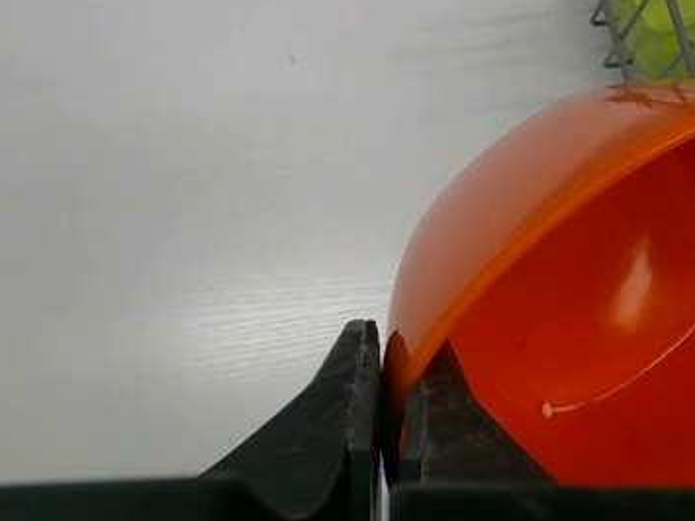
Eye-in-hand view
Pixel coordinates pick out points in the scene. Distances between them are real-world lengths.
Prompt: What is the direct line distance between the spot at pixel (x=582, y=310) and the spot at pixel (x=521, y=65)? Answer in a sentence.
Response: Measured point to point, the spot at pixel (x=582, y=310) and the spot at pixel (x=521, y=65) are 34.4 cm apart.

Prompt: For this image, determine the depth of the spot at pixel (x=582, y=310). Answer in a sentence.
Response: The scene depth at the spot at pixel (x=582, y=310) is 19.4 cm.

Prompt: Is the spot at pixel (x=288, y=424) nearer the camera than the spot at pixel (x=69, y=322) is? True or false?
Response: true

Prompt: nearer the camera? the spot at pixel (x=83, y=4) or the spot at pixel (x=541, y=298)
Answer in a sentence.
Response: Comparing how far the spot at pixel (x=83, y=4) and the spot at pixel (x=541, y=298) are from the camera, the nearer is the spot at pixel (x=541, y=298).

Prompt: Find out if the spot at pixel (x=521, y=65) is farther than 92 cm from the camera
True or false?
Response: false

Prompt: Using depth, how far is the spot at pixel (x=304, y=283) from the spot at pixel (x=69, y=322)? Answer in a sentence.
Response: Going straight from the spot at pixel (x=304, y=283) to the spot at pixel (x=69, y=322) covers 15.0 cm.

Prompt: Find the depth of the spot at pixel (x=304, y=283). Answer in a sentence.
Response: The spot at pixel (x=304, y=283) is at a depth of 49.5 cm.

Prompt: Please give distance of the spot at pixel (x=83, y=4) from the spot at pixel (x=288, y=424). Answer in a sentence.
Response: The real-world distance between the spot at pixel (x=83, y=4) and the spot at pixel (x=288, y=424) is approximately 51.1 cm.

